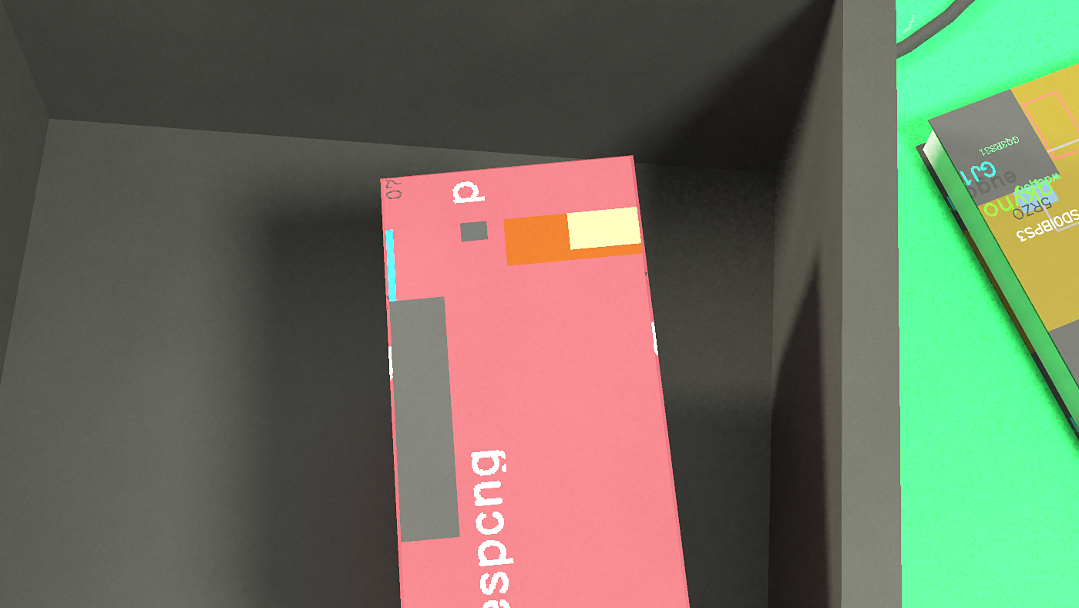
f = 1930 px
**Question:** So how far is the point at x=424, y=572 from the point at x=381, y=62, in centimeters?
**Answer:** 18.5

**Question:** How far from the point at x=201, y=339 is the point at x=779, y=231, in centimeters?
**Answer:** 18.0

**Question:** What's the depth of the point at x=1053, y=374 in this frame, in centimeters?
**Answer:** 59.1

